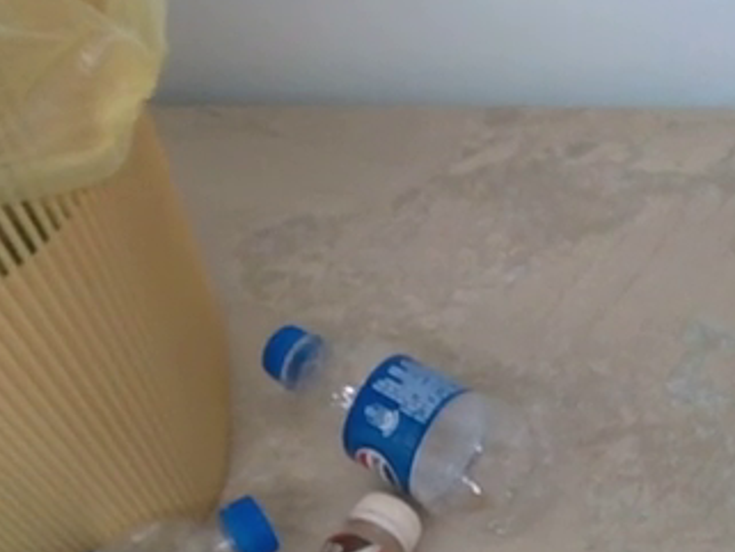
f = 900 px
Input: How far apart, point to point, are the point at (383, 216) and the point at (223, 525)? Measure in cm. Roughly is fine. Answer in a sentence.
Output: That's roughly 25 centimeters.
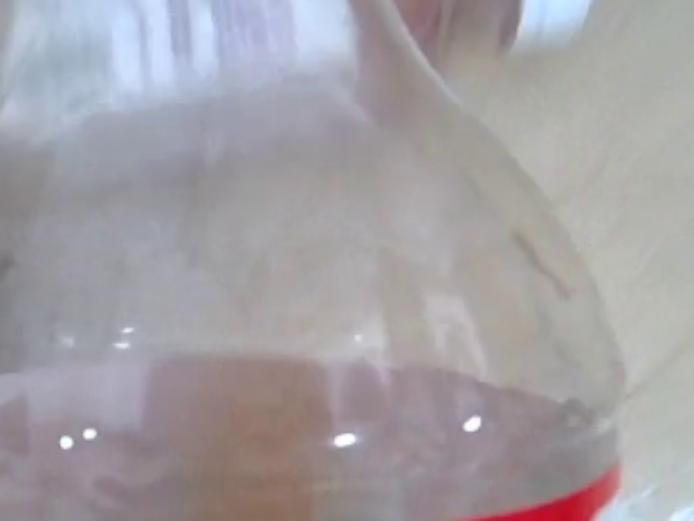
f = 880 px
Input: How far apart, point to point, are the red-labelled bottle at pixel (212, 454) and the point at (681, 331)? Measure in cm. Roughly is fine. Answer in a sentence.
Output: That's roughly 20 centimeters.
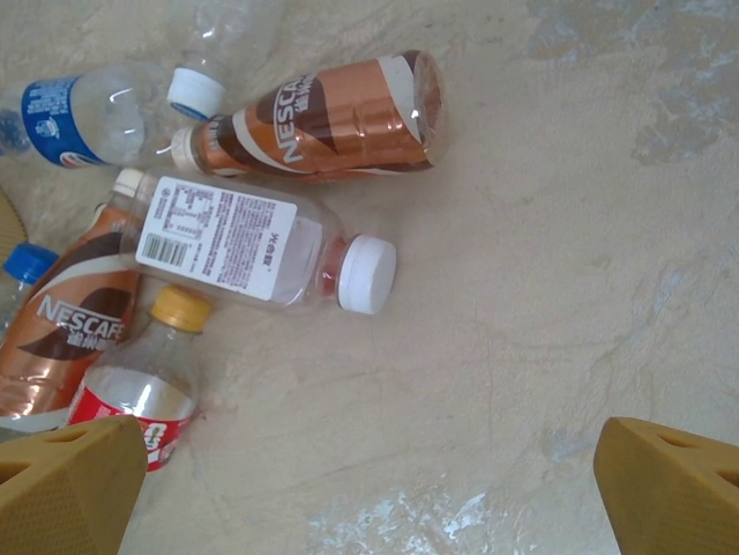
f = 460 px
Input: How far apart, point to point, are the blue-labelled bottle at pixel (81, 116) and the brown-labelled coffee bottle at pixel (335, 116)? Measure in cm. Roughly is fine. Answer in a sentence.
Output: That's roughly 16 centimeters.
